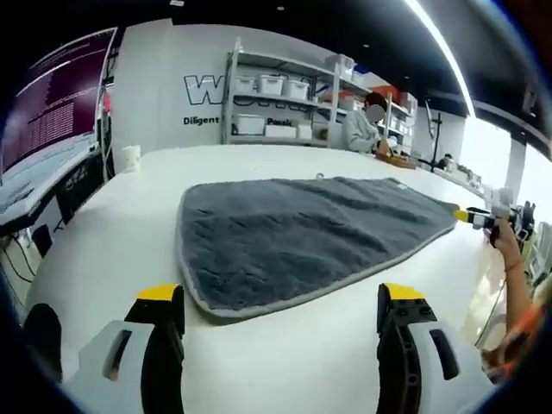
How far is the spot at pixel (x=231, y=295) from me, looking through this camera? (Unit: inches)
5.6 in
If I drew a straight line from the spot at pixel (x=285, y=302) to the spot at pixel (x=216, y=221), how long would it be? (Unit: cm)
15.1 cm
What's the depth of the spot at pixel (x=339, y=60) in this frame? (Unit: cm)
212.3 cm
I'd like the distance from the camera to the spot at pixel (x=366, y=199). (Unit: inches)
15.7 in
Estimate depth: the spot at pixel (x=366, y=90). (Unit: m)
2.545 m
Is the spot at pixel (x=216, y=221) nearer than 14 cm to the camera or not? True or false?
False
